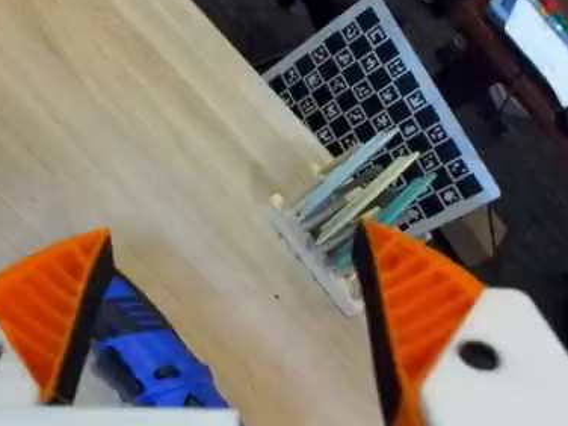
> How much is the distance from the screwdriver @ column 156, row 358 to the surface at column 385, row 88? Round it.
127 cm
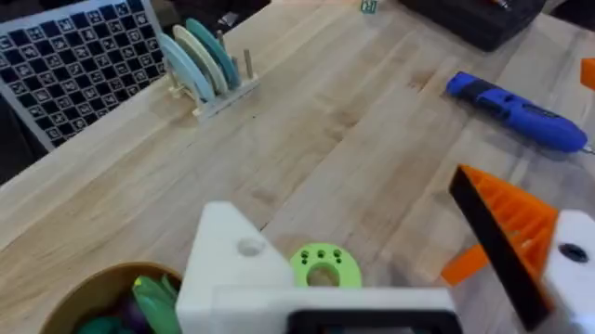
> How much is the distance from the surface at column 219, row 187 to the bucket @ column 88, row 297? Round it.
21 cm
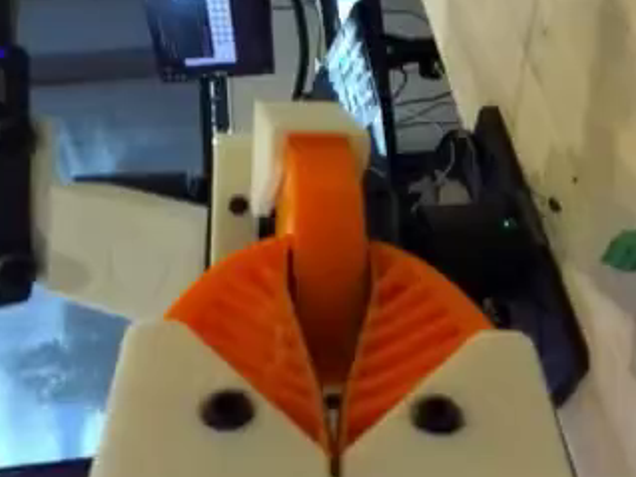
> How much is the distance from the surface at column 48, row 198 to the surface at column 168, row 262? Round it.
7 cm
